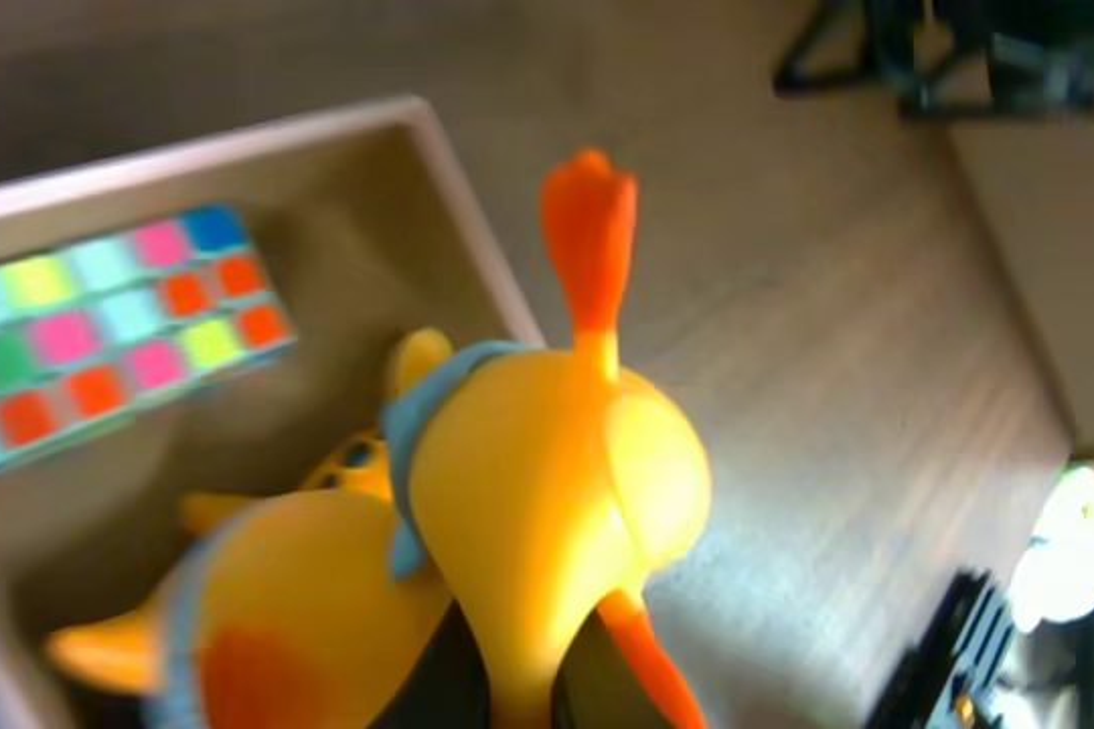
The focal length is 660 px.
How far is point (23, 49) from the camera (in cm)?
26.6
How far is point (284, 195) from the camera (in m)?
0.272
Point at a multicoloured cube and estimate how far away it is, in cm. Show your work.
Pixel: (45, 343)
Edges: (39, 254), (105, 420)
Size in the image = sqrt((105 - 39)**2 + (420 - 254)**2) = 179 px
True size ~ 5.7 cm
Distance = focal length * true size / size in the image = 660 * 5.7 / 179 = 21.0 cm
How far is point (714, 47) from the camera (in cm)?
52.4
